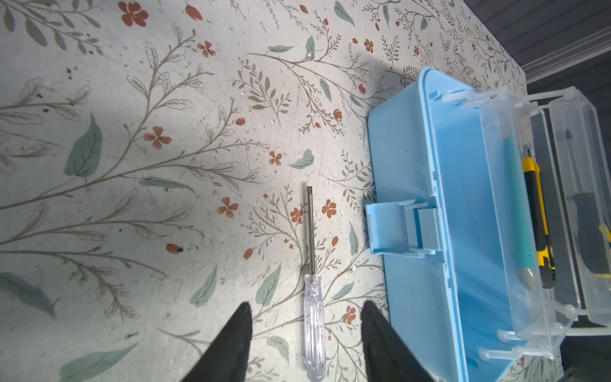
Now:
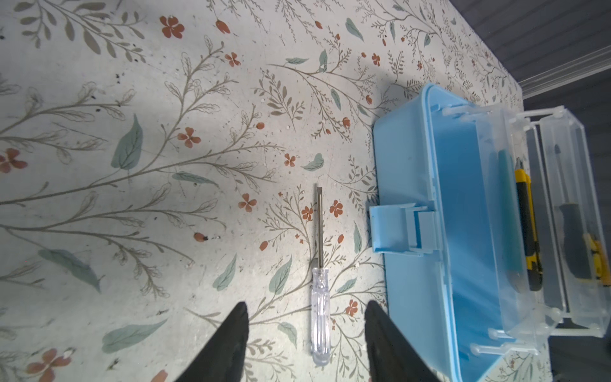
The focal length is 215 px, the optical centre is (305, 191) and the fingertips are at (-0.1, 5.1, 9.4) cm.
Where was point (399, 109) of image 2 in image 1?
[395, 97]
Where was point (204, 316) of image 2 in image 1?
[181, 336]
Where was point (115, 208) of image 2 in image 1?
[71, 222]
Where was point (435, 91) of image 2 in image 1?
[433, 76]
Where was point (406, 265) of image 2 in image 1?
[407, 267]
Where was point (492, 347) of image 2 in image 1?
[503, 352]
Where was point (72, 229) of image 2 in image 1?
[18, 248]
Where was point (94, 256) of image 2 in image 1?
[47, 278]
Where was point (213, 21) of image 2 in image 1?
[182, 6]
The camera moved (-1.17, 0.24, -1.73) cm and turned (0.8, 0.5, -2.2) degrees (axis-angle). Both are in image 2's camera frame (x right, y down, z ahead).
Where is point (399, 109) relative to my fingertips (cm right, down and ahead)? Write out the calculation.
In image 1: (395, 97)
Lens distortion: small
Corrected for the turn = (395, 97) rotated by (-0.8, -0.5, 2.2) degrees = (396, 104)
Disparity in y = 104 - 109 = -5 px, too small to triangulate
Estimated depth ~ 23.3 cm
Right of the camera ~ 10.2 cm
Down from the camera ~ -8.4 cm
Offset = (right, down, depth) - fingertips = (10.2, -8.4, 23.3) - (-0.1, 5.1, 9.4) = (10.3, -13.5, 13.9) cm
Between the fingers? no
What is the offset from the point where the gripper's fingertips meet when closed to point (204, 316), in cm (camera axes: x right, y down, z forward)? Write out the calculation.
In image 1: (181, 336)
Lens distortion: small
Corrected for the turn = (181, 336) rotated by (-0.8, -0.5, 2.2) degrees = (172, 336)
Disparity in x = 172 - 204 = -32 px
Pixels from centre = 172 - 305 = -133 px
Depth = (focal length * move right - pixels from centre * move ahead) / disparity = (215 * (-1.17) - (-133) * (-1.73)) / (-32) = (-251.55 - 230.09) / (-32) = -481.64 / (-32) = 15.1 cm
Right of the camera ~ -7.2 cm
Down from the camera ~ 8.3 cm
Offset = (right, down, depth) - fingertips = (-7.2, 8.3, 15.1) - (-0.1, 5.1, 9.4) = (-7.1, 3.2, 5.7) cm
Between the fingers? no
